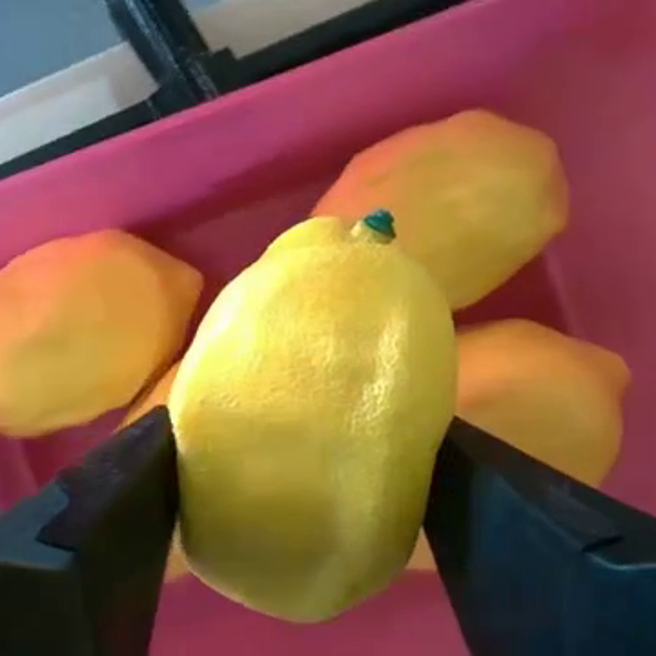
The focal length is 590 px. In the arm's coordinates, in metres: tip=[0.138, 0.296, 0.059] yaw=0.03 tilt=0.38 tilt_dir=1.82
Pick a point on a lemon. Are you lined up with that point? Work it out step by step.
Lemon: at (310, 401)
Spot straight below the gripper: (302, 436)
Gap right in the image ≈ 0.001 m
Gap up in the image ≈ 0.009 m
Image right, in the arm's axes = (cos(yaw), sin(yaw)) = (cos(0.03), sin(0.03)) = (1.000, 0.030)
Image up, in the arm's axes = (-sin(yaw), cos(yaw)) = (-0.030, 1.000)
Move = gap right × image right + gap up × image up = 0.001 × (1.000, 0.030) + 0.009 × (-0.030, 1.000) = (0.001, 0.009) m
Goal = tip + move = (0.138, 0.296) + (0.001, 0.009) = (0.139, 0.305) m
Length of the move = √(0.001² + 0.009²) = 0.009 m
Lined up (within 0.02 m)? 0.009 < 0.02, so yes
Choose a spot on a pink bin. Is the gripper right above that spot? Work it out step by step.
Pink bin: at (655, 281)
Spot straight below the gripper: (302, 436)
Gap right in the image ≈ 0.081 m
Gap up in the image ≈ 0.032 m
Image right, in the arm's axes = (cos(yaw), sin(yaw)) = (cos(0.03), sin(0.03)) = (1.000, 0.030)
Image up, in the arm's axes = (-sin(yaw), cos(yaw)) = (-0.030, 1.000)
Move = gap right × image right + gap up × image up = 0.081 × (1.000, 0.030) + 0.032 × (-0.030, 1.000) = (0.080, 0.034) m
Goal = tip + move = (0.138, 0.296) + (0.080, 0.034) = (0.218, 0.330) m
Length of the move = √(0.080² + 0.034²) = 0.087 m
Lined up (within 0.02 m)? 0.087 ≥ 0.02, so no
